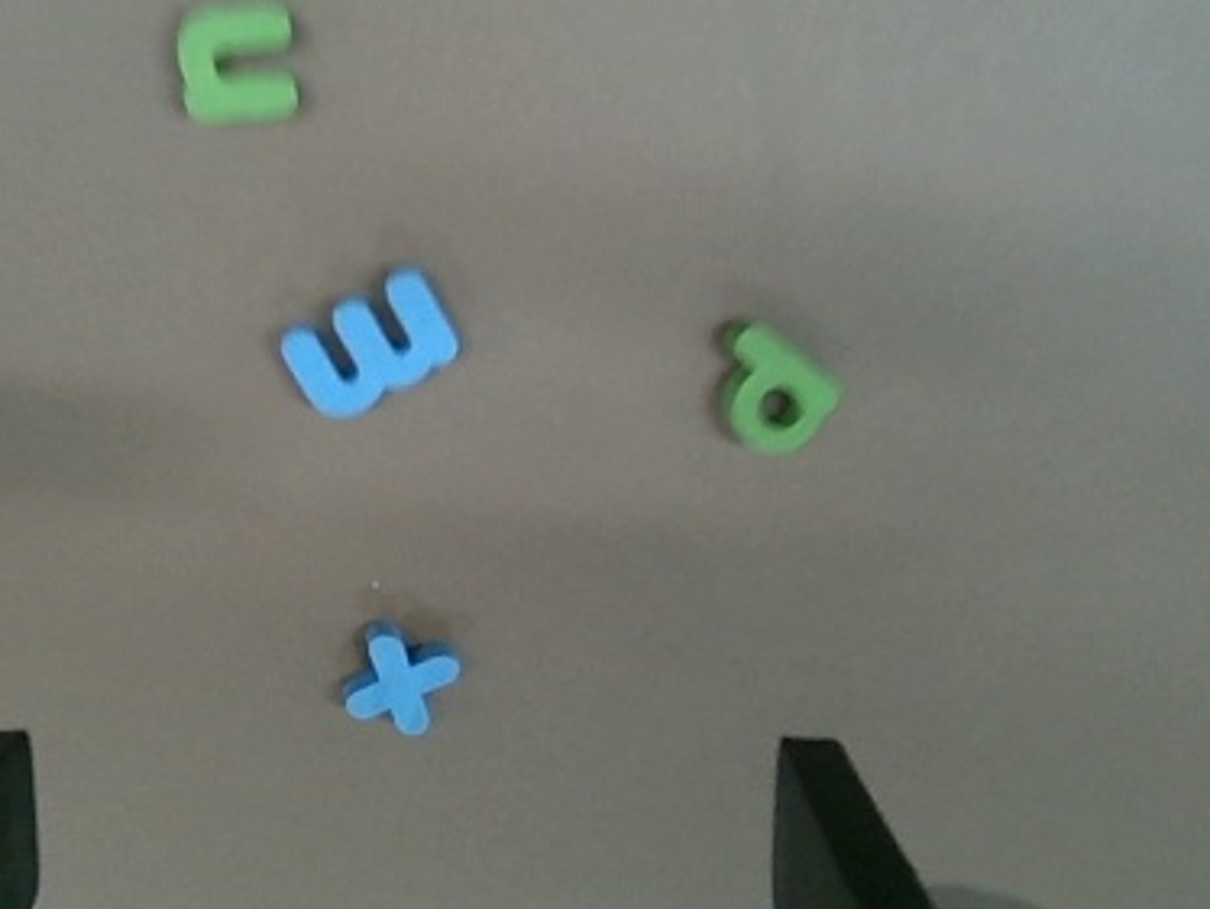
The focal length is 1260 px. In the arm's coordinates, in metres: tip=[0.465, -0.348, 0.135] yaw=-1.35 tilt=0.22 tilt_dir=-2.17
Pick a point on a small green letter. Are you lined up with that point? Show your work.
Small green letter: pixel (778, 399)
Going straight down, the gripper lands at: (349, 451)
Offset right in the image ~ 0.107 m
Offset up in the image ~ 0.007 m
Image right, in the arm's axes = (cos(yaw), sin(yaw)) = (cos(-1.35), sin(-1.35)) = (0.219, -0.976)
Image up, in the arm's axes = (-sin(yaw), cos(yaw)) = (0.976, 0.219)
Move = offset right * image right + offset up * image up = 0.107 * (0.219, -0.976) + 0.007 * (0.976, 0.219) = (0.030, -0.103) m
New position = tip + move = (0.465, -0.348) + (0.030, -0.103) = (0.495, -0.451) m
Distance to move = sqrt(0.030**2 + (-0.103)**2) = 0.107 m
Lined up (within 0.02 m)? 0.107 >= 0.02, so no
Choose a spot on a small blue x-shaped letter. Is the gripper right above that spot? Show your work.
Small blue x-shaped letter: pixel (402, 674)
Going straight down, the gripper lands at: (349, 451)
Offset right in the image ~ 0.011 m
Offset up in the image ~ -0.057 m
Image right, in the arm's axes = (cos(yaw), sin(yaw)) = (cos(-1.35), sin(-1.35)) = (0.219, -0.976)
Image up, in the arm's axes = (-sin(yaw), cos(yaw)) = (0.976, 0.219)
Move = offset right * image right + offset up * image up = 0.011 * (0.219, -0.976) + (-0.057) * (0.976, 0.219) = (-0.053, -0.023) m
New position = tip + move = (0.465, -0.348) + (-0.053, -0.023) = (0.412, -0.371) m
Distance to move = sqrt((-0.053)**2 + (-0.023)**2) = 0.058 m
Lined up (within 0.02 m)? 0.058 >= 0.02, so no
